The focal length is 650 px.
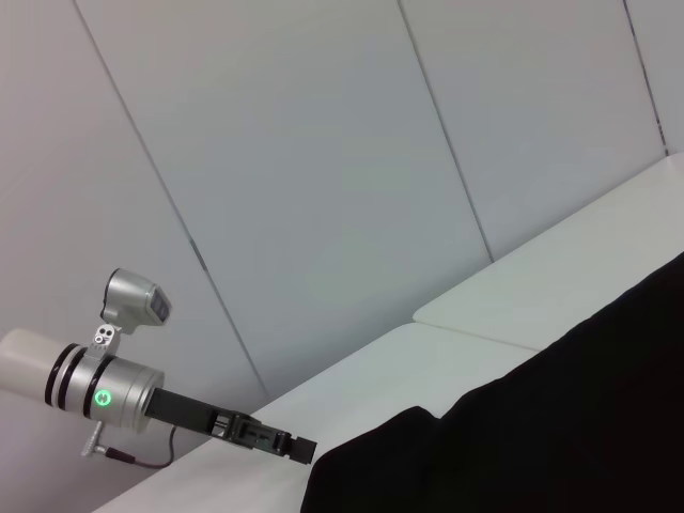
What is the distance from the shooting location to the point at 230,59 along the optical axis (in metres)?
0.837

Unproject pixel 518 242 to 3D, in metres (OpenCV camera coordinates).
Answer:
(0.268, -0.025, 1.023)

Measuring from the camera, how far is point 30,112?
2.521 feet

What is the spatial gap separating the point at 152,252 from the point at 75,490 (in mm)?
317

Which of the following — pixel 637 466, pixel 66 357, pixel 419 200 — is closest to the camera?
pixel 637 466

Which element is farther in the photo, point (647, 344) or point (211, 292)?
point (211, 292)

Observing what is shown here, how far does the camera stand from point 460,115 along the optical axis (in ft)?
3.151

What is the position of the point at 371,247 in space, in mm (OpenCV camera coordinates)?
(33, -15, 936)

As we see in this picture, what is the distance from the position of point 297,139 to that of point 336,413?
372 millimetres

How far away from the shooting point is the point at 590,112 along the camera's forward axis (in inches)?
41.15

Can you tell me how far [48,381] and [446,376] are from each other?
391mm

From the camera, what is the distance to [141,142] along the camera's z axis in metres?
0.816

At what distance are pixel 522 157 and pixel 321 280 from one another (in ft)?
1.221

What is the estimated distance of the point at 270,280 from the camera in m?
0.894

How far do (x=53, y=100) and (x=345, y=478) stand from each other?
21.71 inches

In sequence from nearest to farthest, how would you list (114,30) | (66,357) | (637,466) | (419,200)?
(637,466), (66,357), (114,30), (419,200)

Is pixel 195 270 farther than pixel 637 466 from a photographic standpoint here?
Yes

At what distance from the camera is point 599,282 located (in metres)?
0.766

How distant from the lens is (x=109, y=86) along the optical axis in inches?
31.24

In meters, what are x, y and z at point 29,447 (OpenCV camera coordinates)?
(-0.395, 0.234, 0.808)

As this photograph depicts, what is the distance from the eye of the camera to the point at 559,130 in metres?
1.027

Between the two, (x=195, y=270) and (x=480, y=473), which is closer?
(x=480, y=473)

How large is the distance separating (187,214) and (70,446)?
32.8 cm
